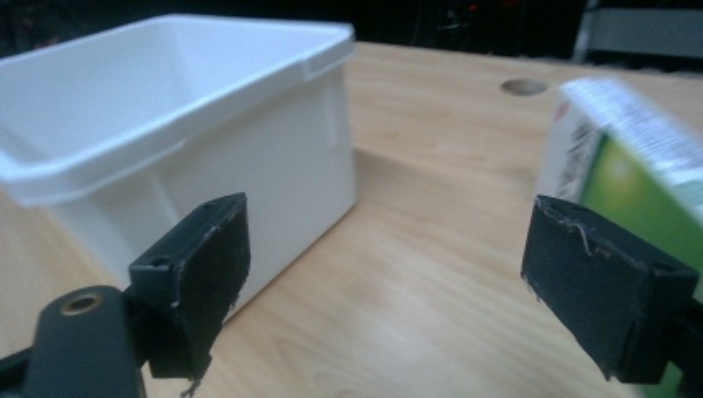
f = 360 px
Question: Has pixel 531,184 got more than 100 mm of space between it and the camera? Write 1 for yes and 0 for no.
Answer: 1

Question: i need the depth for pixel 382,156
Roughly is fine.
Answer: The camera is 338 mm from pixel 382,156.

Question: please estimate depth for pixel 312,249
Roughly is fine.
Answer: Roughly 253 mm from the viewpoint.

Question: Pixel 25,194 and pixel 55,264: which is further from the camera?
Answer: Pixel 55,264 is farther.

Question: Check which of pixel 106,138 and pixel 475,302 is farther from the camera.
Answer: Pixel 106,138 is more distant.

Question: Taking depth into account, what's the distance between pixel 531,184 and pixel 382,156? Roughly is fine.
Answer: Somewhere around 129 mm.

